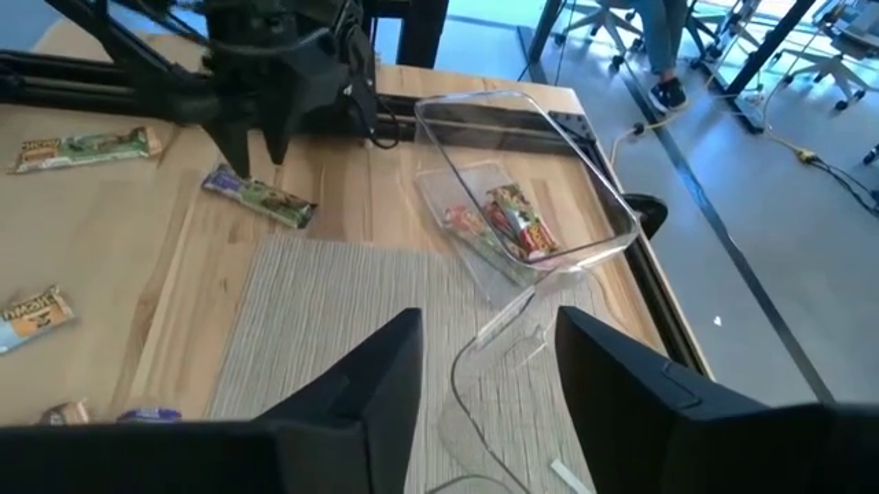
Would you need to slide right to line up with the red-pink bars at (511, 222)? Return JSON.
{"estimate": true}
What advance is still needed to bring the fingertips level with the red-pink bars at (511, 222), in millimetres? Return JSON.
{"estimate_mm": 377}
